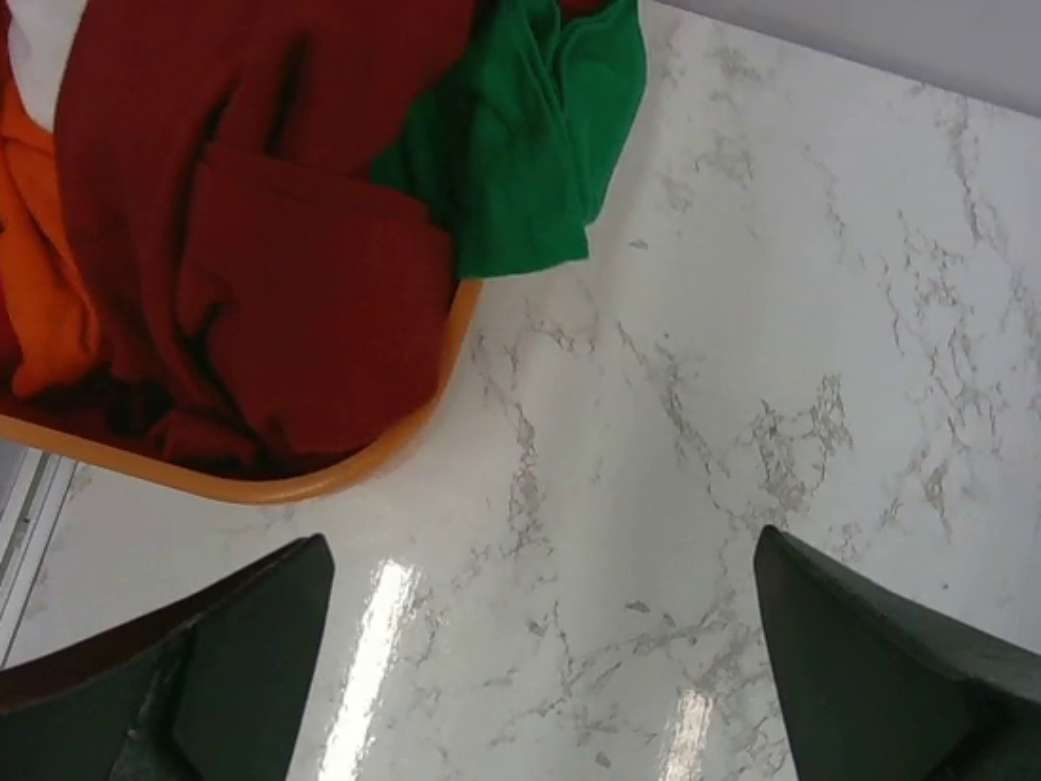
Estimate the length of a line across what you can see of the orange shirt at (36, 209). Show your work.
Physical span ≈ 10.7 cm
Edges: (24, 109), (59, 382)
Span in pixels = √((59 − 24)² + (382 − 109)²) = 275 px
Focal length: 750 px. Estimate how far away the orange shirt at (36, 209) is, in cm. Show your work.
Distance = focal length × physical span / span in pixels = 750 × 10.7 / 275 = 29.2 cm
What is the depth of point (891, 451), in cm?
47.1
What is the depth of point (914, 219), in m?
0.492
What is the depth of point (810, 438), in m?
0.469
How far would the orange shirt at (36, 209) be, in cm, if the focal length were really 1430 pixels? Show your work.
Distance = focal length × physical span / span in pixels = 1430 × 10.7 / 275 = 55.6 cm
